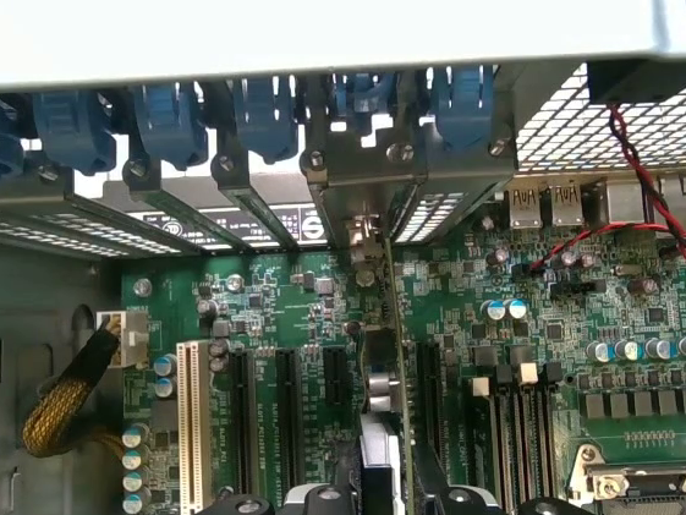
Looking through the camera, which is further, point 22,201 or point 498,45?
point 22,201

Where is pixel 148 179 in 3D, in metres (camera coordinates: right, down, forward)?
(-0.044, -0.018, 0.110)

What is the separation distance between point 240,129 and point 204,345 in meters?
0.131

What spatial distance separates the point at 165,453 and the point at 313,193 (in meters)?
0.153

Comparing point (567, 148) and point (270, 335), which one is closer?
point (567, 148)

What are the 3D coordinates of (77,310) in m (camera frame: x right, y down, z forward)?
(-0.109, 0.022, 0.196)

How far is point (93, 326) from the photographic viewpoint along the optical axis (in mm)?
207

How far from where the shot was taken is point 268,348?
0.699 ft

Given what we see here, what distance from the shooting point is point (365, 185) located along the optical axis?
0.363ft

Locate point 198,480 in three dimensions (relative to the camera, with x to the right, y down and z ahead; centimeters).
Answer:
(-6.0, 9.3, 19.6)

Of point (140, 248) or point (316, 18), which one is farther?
point (140, 248)

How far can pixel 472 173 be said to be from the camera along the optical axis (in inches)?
4.30

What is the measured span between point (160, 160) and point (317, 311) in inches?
4.67

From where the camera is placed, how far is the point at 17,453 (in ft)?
0.513

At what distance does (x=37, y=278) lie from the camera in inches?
6.76

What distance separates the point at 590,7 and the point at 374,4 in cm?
3.0

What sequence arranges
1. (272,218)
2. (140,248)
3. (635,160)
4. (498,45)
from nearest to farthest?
(498,45)
(635,160)
(272,218)
(140,248)

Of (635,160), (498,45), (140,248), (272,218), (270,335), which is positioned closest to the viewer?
(498,45)

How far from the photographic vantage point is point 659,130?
5.73 inches

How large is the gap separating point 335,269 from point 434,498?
0.407 ft

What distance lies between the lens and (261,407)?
21.0cm

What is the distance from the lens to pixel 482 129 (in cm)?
9.9
